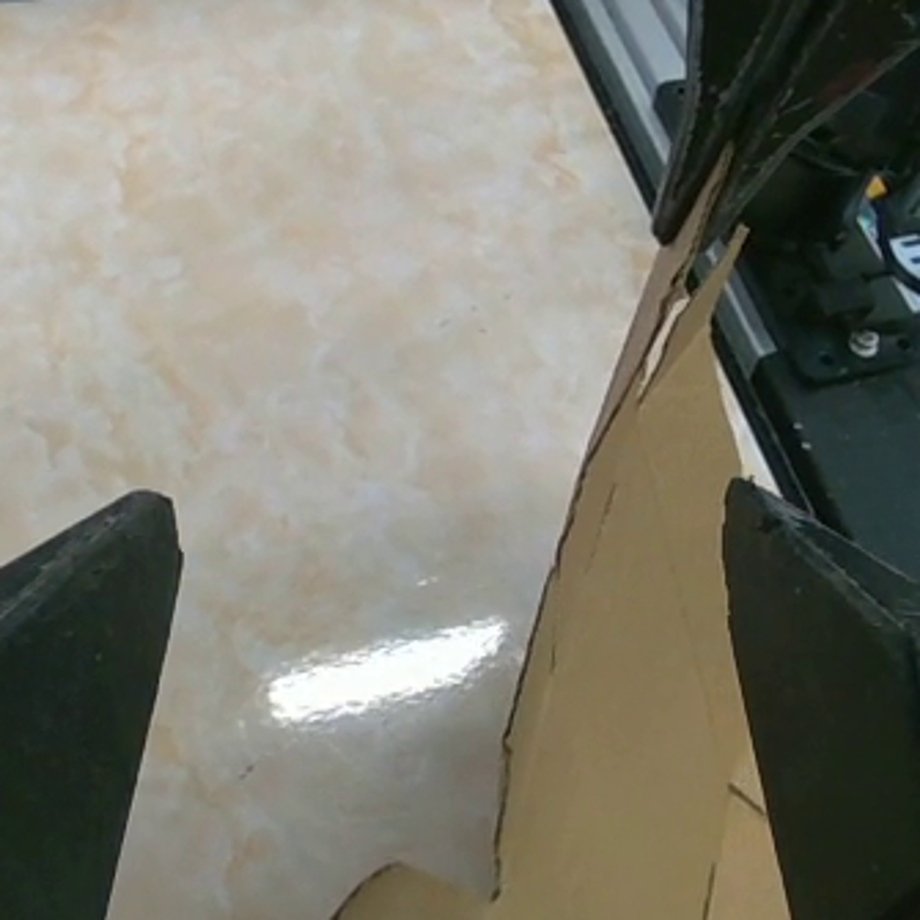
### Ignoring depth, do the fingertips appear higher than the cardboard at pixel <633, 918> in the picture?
Yes.

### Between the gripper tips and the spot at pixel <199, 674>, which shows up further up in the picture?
The gripper tips are further up in the picture.

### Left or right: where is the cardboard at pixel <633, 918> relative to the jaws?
The cardboard at pixel <633, 918>? right.

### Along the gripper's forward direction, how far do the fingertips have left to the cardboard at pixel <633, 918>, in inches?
Roughly 0.6 inches ahead of the tips.

